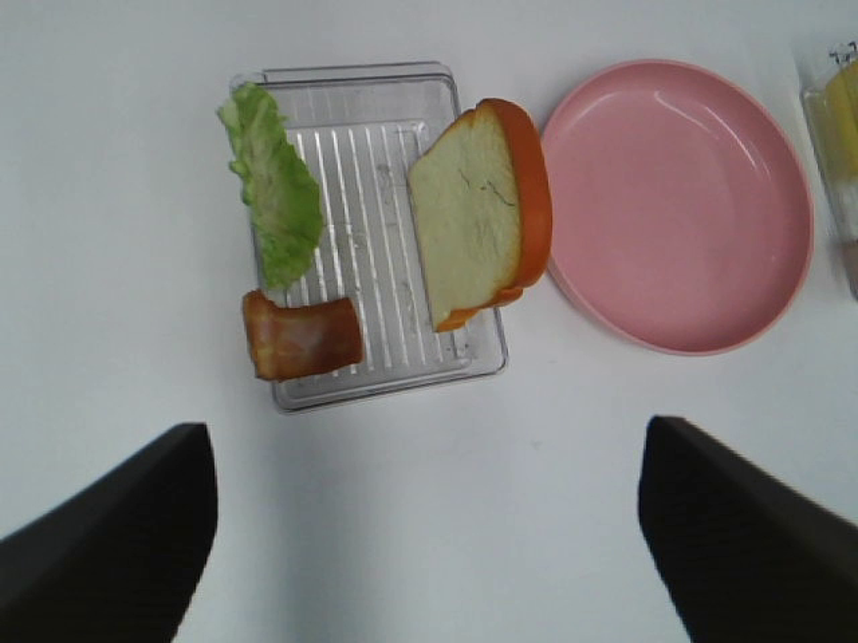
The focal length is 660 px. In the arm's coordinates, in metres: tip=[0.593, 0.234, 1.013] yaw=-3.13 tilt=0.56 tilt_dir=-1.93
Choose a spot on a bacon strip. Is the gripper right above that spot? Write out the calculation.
Bacon strip: pixel (309, 340)
Where the gripper would land: (307, 414)
Error right in the picture ≈ -0.001 m
Error up in the picture ≈ 0.044 m
Picture right, in the arm's axes = (cos(yaw), sin(yaw)) = (cos(-3.13), sin(-3.13)) = (-1.000, -0.012)
Picture up, in the arm's axes = (-sin(yaw), cos(yaw)) = (0.012, -1.000)
Move = error right × picture right + error up × picture up = -0.001 × (-1.000, -0.012) + 0.044 × (0.012, -1.000) = (0.002, -0.044) m
Target = tip + move = (0.593, 0.234) + (0.002, -0.044) = (0.595, 0.190) m
Distance to move = √(0.002² + (-0.044)²) = 0.044 m
Lined up (within 0.02 m)? 0.044 ≥ 0.02, so no
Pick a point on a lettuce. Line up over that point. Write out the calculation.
Lettuce: pixel (278, 186)
Where the gripper would land: (307, 414)
Error right in the picture ≈ -0.023 m
Error up in the picture ≈ 0.136 m
Picture right, in the arm's axes = (cos(yaw), sin(yaw)) = (cos(-3.13), sin(-3.13)) = (-1.000, -0.012)
Picture up, in the arm's axes = (-sin(yaw), cos(yaw)) = (0.012, -1.000)
Move = error right × picture right + error up × picture up = -0.023 × (-1.000, -0.012) + 0.136 × (0.012, -1.000) = (0.025, -0.136) m
Target = tip + move = (0.593, 0.234) + (0.025, -0.136) = (0.618, 0.098) m
Distance to move = √(0.025² + (-0.136)²) = 0.138 m
Lined up to begin with (within 0.02 m)? 0.138 ≥ 0.02, so no
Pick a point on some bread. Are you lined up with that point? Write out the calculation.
Bread: pixel (480, 200)
Where the gripper would land: (307, 414)
Error right in the picture ≈ 0.075 m
Error up in the picture ≈ 0.112 m
Picture right, in the arm's axes = (cos(yaw), sin(yaw)) = (cos(-3.13), sin(-3.13)) = (-1.000, -0.012)
Picture up, in the arm's axes = (-sin(yaw), cos(yaw)) = (0.012, -1.000)
Move = error right × picture right + error up × picture up = 0.075 × (-1.000, -0.012) + 0.112 × (0.012, -1.000) = (-0.074, -0.113) m
Target = tip + move = (0.593, 0.234) + (-0.074, -0.113) = (0.519, 0.121) m
Distance to move = √((-0.074)² + (-0.113)²) = 0.135 m
Lined up (within 0.02 m)? 0.135 ≥ 0.02, so no
